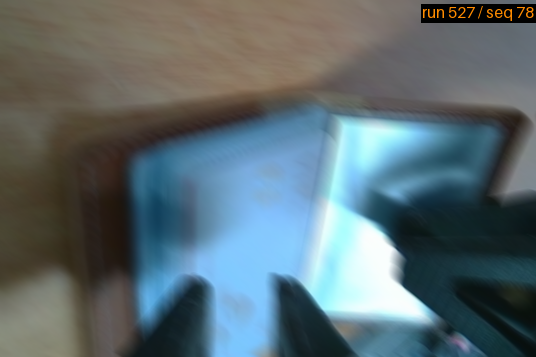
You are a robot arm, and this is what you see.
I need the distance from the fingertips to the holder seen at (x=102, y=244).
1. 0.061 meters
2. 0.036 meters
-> 2. 0.036 meters
